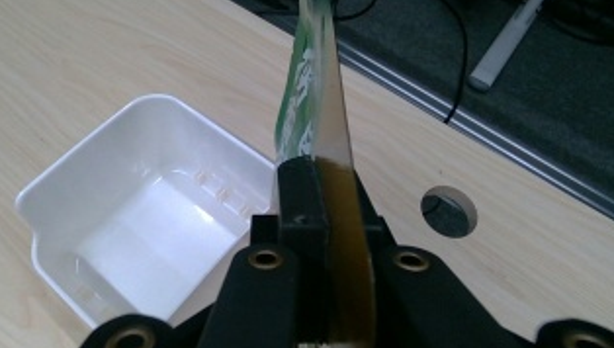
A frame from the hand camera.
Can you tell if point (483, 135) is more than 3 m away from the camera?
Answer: No
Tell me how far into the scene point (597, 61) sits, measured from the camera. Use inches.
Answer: About 58.6 in
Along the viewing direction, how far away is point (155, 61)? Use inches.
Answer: About 16.7 in
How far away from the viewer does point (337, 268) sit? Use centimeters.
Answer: About 7.8 cm
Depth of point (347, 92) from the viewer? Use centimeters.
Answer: About 43.4 cm
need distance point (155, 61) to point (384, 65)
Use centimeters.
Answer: About 106.2 cm
